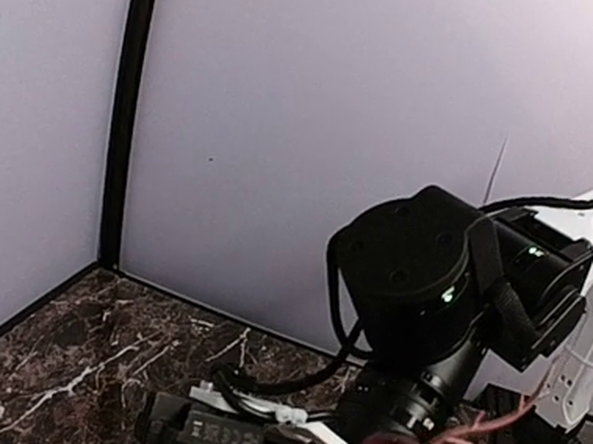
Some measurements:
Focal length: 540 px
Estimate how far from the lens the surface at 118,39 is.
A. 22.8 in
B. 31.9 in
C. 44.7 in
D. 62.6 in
B.
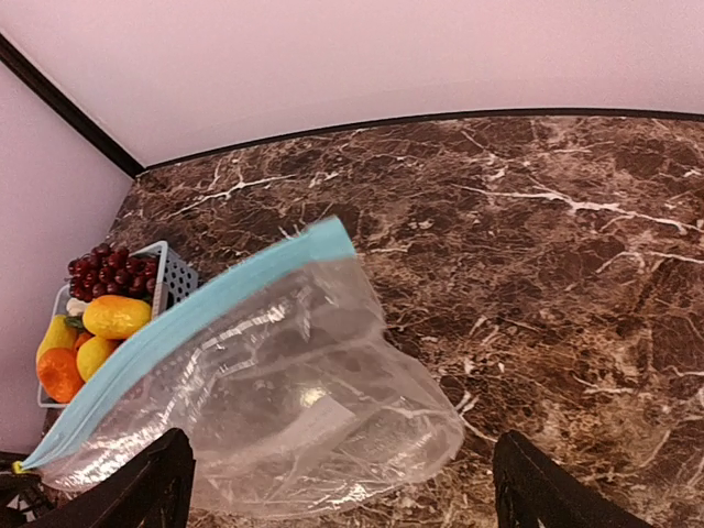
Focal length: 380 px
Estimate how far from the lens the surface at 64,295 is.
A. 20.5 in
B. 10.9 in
A.
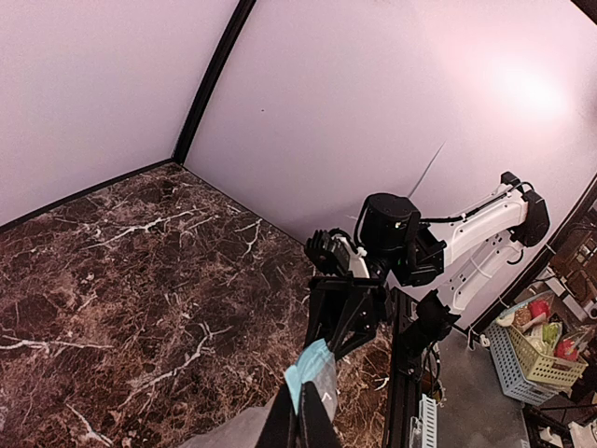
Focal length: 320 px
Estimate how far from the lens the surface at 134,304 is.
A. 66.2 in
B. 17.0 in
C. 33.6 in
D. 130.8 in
B.
